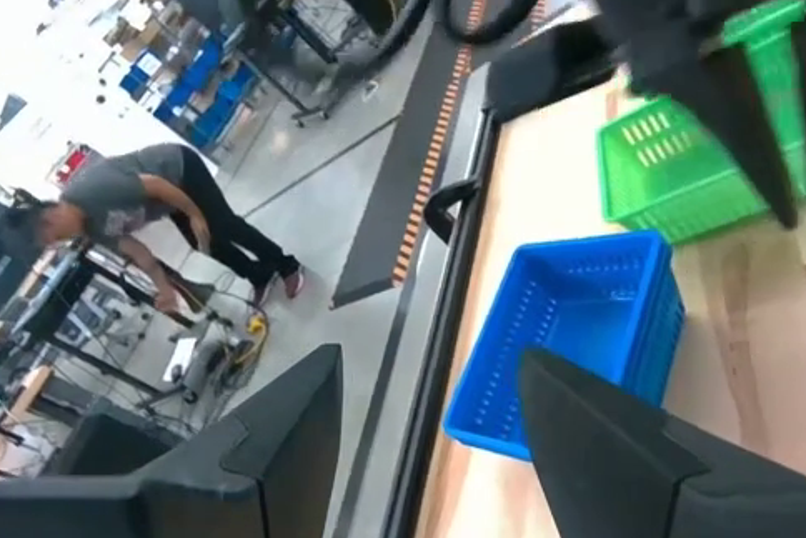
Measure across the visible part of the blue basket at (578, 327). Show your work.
True size ≈ 12.1 cm
Edges: (487, 317), (670, 369)
Apparent size = √((670 - 487)² + (369 - 317)²) = 190 px
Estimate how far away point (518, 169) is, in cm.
60.3
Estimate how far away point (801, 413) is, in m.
0.283
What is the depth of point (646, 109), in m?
0.428
